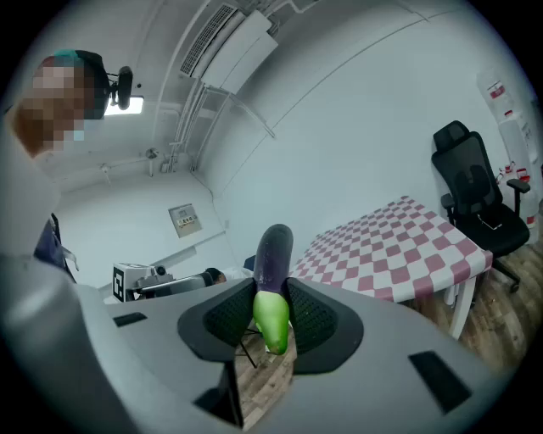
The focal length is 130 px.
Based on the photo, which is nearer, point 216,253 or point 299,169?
point 299,169

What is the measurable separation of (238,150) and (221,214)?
1245mm

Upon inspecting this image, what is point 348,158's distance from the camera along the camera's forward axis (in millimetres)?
1034

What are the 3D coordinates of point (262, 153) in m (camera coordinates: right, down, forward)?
(-0.109, -0.809, 1.549)

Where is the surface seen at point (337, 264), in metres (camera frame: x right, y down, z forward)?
(0.377, 0.281, 0.654)

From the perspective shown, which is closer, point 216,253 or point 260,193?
point 260,193

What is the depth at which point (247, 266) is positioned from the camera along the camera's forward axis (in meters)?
2.045

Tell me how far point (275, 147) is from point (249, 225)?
1.259m

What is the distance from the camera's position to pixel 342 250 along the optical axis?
0.775 m

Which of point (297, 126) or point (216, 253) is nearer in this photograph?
point (297, 126)

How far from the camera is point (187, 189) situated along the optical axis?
2.223 m

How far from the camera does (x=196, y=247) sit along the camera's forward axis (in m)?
2.004

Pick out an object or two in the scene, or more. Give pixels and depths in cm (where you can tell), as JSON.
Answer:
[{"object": "table", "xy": [398, 246]}, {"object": "eggplant", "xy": [274, 253], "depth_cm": 11.6}]

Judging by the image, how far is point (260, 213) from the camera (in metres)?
1.871

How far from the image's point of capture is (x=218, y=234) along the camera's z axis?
2333mm

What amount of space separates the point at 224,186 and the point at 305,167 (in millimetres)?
1497

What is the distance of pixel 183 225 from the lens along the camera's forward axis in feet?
6.434

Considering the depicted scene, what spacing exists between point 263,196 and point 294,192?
1.560 ft
